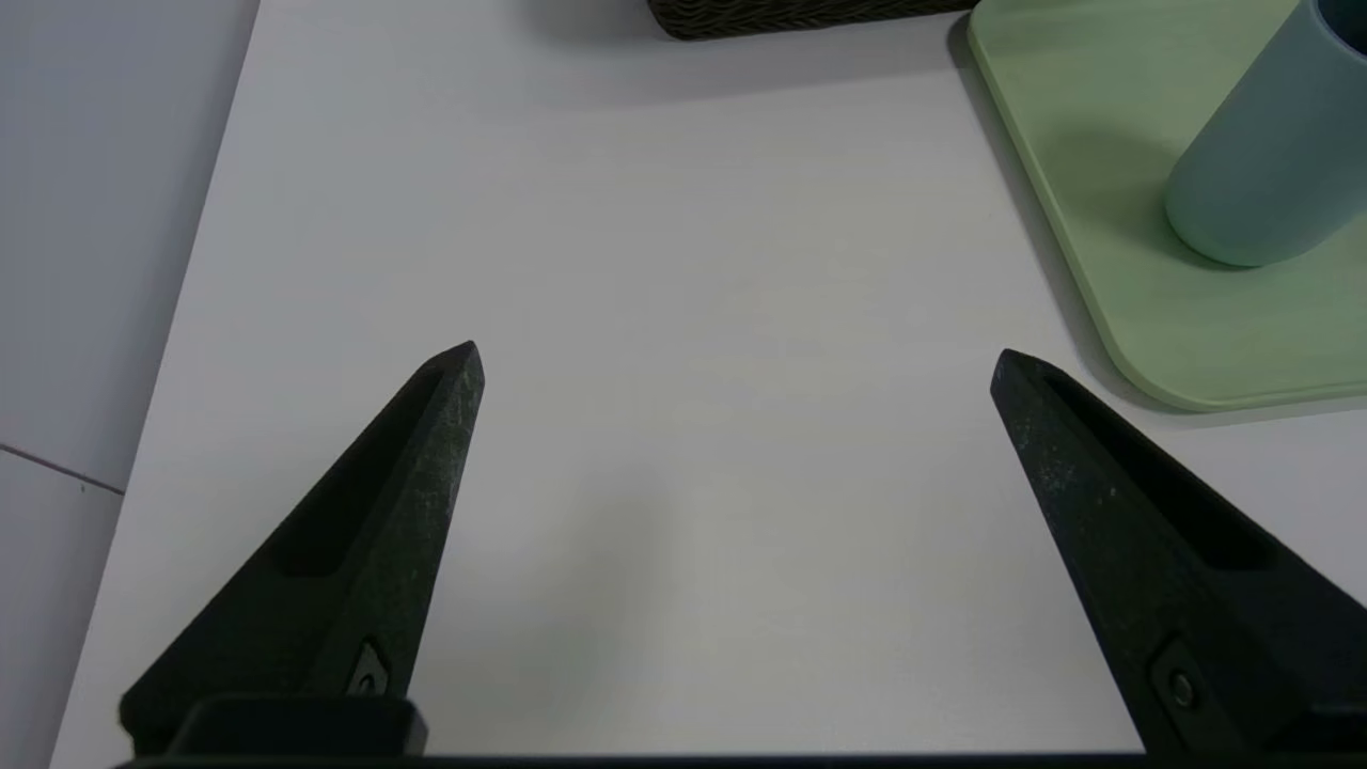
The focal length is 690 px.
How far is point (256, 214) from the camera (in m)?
0.355
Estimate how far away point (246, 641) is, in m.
0.066
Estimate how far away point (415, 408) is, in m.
0.102
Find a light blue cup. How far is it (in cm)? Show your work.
Position in the image: (1272, 161)
Edge pixels: (1266, 46), (1266, 265)
Size in the image = 265 - 46 = 219 px
Real size: about 9.0 cm
Distance from the camera = focal length * real size / size in the image = 690 * 9.0 / 219 = 28.4 cm
